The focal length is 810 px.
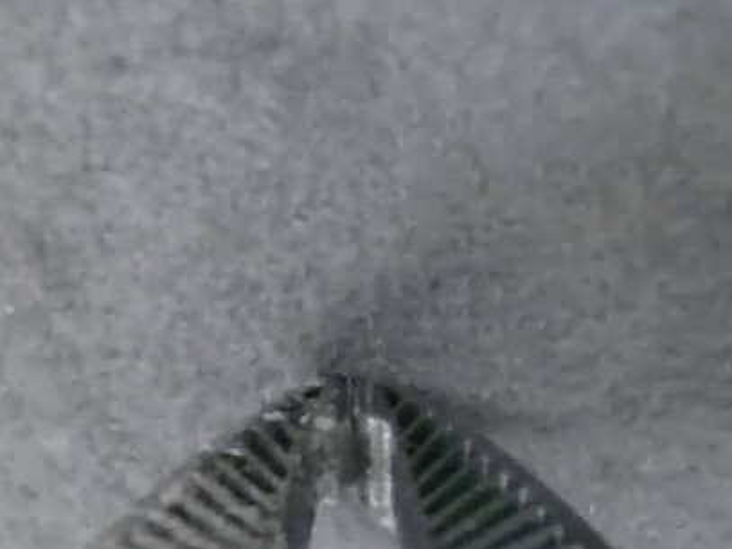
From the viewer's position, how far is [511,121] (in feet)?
0.287

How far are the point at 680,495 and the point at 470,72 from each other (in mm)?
72

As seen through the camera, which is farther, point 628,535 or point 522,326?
point 628,535

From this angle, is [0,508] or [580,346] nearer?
[580,346]

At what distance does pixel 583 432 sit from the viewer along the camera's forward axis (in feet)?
0.371

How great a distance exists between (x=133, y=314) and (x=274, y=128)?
3.6cm

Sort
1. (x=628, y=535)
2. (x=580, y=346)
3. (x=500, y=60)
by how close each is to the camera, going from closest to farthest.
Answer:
1. (x=500, y=60)
2. (x=580, y=346)
3. (x=628, y=535)

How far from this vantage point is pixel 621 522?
4.83 inches

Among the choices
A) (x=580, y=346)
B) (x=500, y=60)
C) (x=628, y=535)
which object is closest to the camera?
(x=500, y=60)

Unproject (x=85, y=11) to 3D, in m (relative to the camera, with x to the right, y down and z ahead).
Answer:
(-0.029, -0.027, 0.088)

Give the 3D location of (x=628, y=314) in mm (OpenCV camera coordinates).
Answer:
(33, 5, 100)

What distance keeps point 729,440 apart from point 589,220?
0.041m

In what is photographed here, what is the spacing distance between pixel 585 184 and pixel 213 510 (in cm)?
5.8

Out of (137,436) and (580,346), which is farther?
(137,436)

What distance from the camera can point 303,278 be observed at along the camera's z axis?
0.104 meters

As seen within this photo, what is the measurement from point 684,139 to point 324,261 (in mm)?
44

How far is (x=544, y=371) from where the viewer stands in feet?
0.352

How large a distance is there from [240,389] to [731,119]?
73 millimetres

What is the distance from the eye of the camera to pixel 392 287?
103 millimetres

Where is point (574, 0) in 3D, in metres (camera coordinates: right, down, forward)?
(0.020, -0.027, 0.079)

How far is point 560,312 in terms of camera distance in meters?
0.101

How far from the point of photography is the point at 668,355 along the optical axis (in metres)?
0.103

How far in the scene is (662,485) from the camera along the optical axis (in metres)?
0.117
